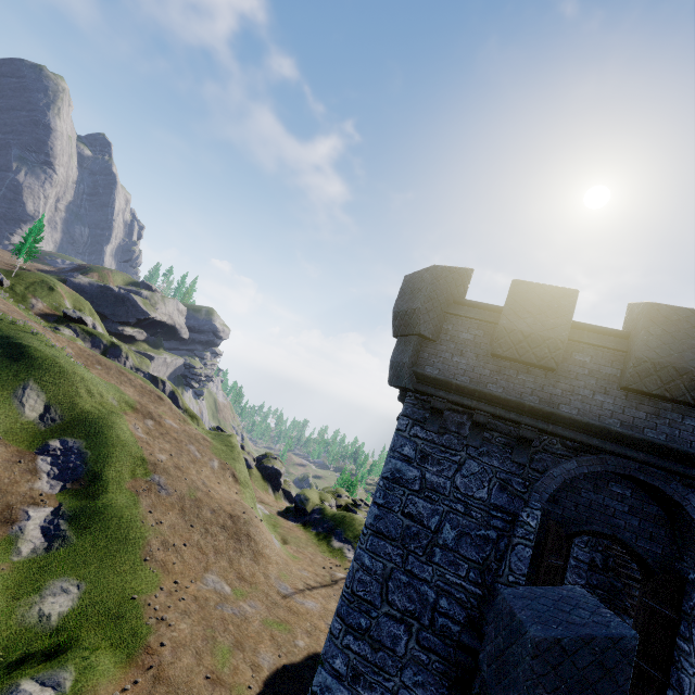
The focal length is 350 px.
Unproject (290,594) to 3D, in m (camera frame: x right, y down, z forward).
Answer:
(-3.92, 16.98, 23.89)

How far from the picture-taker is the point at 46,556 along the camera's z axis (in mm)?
19047

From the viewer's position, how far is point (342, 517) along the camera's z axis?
4141 cm

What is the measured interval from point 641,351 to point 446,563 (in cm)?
599

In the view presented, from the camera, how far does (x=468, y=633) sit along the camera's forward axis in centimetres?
706

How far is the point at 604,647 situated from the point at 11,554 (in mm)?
26572

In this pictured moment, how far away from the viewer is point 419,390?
861cm

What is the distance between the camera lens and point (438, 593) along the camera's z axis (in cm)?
763

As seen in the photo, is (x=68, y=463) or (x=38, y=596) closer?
(x=38, y=596)

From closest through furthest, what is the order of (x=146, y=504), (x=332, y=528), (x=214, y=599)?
(x=214, y=599)
(x=146, y=504)
(x=332, y=528)

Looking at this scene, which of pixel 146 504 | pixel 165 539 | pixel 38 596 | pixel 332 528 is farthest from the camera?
pixel 332 528

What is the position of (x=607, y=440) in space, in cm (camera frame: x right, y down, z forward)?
(535, 191, 714)

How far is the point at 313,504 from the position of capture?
45.7m

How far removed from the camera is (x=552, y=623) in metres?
4.75

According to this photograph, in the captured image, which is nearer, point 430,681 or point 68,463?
point 430,681

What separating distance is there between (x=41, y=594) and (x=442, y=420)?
71.8ft

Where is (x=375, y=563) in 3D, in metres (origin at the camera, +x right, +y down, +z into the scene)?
(0.65, 5.08, 8.20)

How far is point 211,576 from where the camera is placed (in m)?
22.3

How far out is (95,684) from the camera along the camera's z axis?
13.6 m

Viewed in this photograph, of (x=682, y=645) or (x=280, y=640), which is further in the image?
(x=280, y=640)

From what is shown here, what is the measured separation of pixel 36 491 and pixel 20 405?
356 inches

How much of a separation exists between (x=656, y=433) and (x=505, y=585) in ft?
14.0

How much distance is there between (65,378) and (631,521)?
40.3 meters
